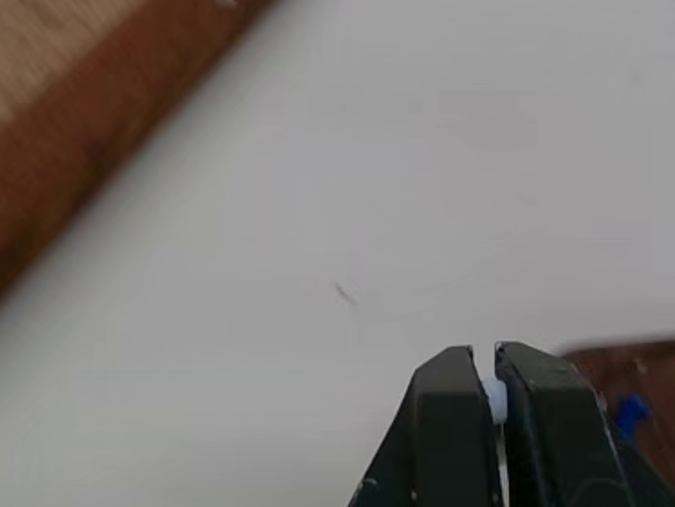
Which has the larger depth value, pixel column 430, row 498 or pixel column 71, row 217?
pixel column 71, row 217
Compare the depth of pixel column 201, row 123 and pixel column 15, row 276. Which is farther?
pixel column 201, row 123
In this image, which is closer: pixel column 24, row 224 or pixel column 49, row 29?
pixel column 24, row 224
